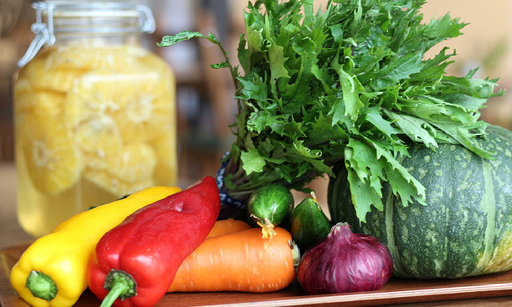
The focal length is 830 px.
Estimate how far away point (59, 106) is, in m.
0.819
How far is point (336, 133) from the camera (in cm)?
64.0
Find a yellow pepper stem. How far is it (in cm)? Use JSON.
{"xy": [41, 285], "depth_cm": 58.7}
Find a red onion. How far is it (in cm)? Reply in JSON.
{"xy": [344, 263], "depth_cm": 60.4}
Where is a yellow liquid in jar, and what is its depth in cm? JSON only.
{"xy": [90, 131], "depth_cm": 82.3}
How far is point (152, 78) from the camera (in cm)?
85.5
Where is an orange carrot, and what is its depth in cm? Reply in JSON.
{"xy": [239, 264], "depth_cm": 63.9}
